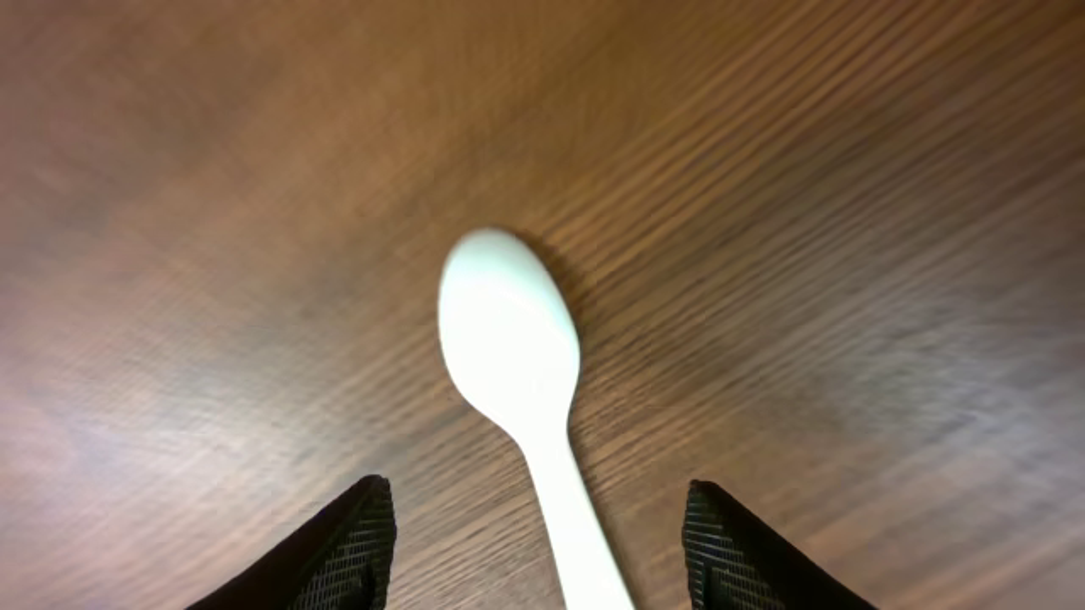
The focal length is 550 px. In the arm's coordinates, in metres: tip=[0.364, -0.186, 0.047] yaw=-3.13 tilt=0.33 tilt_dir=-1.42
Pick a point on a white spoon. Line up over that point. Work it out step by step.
White spoon: at (516, 366)
Spot straight below the gripper: (547, 416)
Gap right in the image ≈ -0.008 m
Gap up in the image ≈ 0.014 m
Image right, in the arm's axes = (cos(yaw), sin(yaw)) = (cos(-3.13), sin(-3.13)) = (-1.000, -0.012)
Image up, in the arm's axes = (-sin(yaw), cos(yaw)) = (0.012, -1.000)
Move = gap right × image right + gap up × image up = -0.008 × (-1.000, -0.012) + 0.014 × (0.012, -1.000) = (0.008, -0.014) m
New position = tip + move = (0.364, -0.186) + (0.008, -0.014) = (0.372, -0.200) m
Length of the move = √(0.008² + (-0.014)²) = 0.016 m
Already lined up (within 0.02 m)? 0.016 < 0.02, so yes
